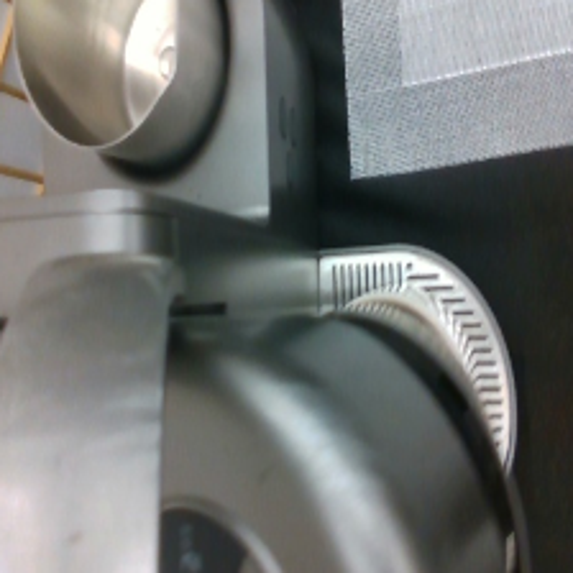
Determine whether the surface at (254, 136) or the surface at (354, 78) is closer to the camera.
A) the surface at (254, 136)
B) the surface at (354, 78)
A) the surface at (254, 136)
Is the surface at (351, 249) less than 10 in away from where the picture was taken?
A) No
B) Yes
A) No
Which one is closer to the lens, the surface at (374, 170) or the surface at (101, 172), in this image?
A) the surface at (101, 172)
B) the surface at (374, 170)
A) the surface at (101, 172)
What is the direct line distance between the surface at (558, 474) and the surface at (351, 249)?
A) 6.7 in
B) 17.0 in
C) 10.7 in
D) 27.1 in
A) 6.7 in
